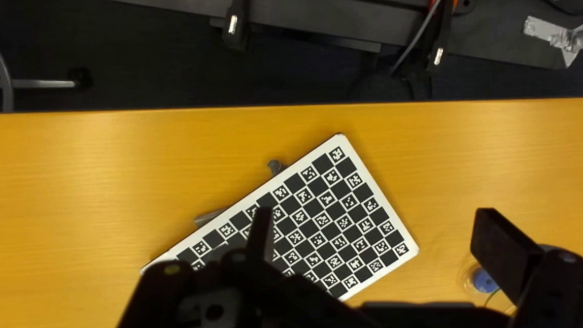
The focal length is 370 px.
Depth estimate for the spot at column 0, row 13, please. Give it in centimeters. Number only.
135.2
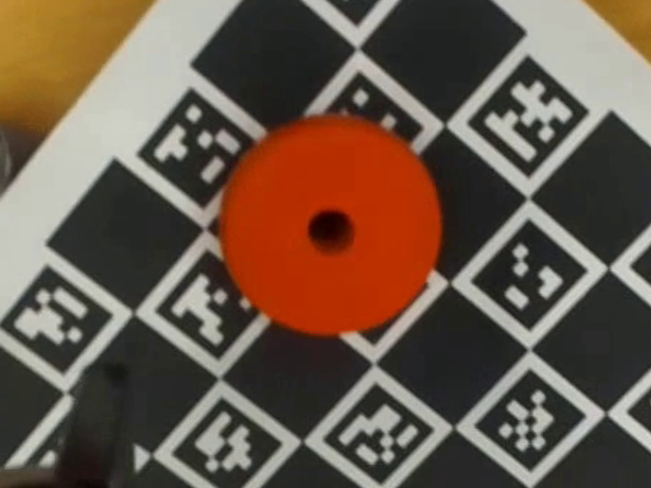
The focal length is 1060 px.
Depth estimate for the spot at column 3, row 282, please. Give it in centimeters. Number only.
18.2
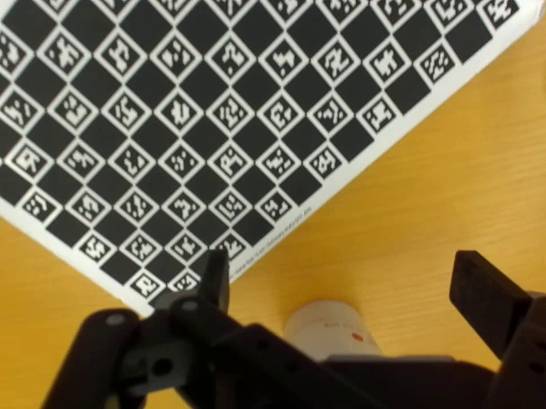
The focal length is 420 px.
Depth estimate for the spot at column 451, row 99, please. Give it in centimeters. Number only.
24.6
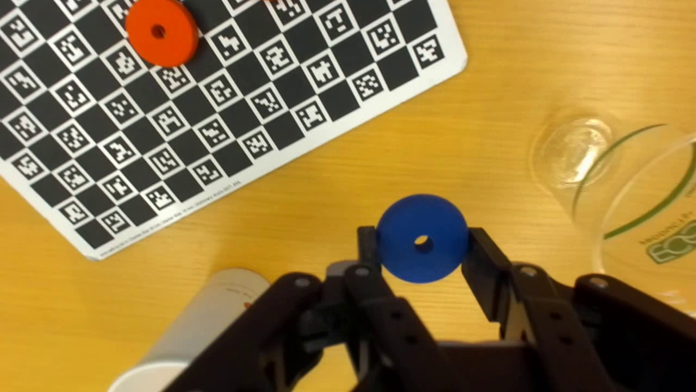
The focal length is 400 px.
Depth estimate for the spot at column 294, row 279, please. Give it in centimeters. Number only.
11.8
